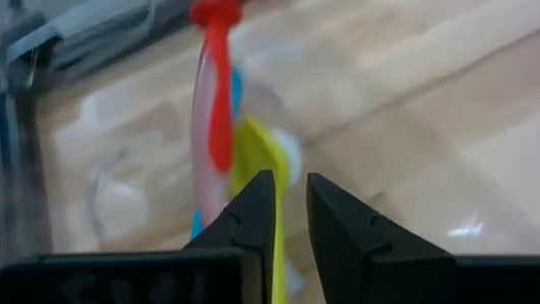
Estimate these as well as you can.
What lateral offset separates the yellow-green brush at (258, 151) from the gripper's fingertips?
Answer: Left by 1.2 centimetres
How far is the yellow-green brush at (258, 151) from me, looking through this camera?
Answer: ~15.1 centimetres
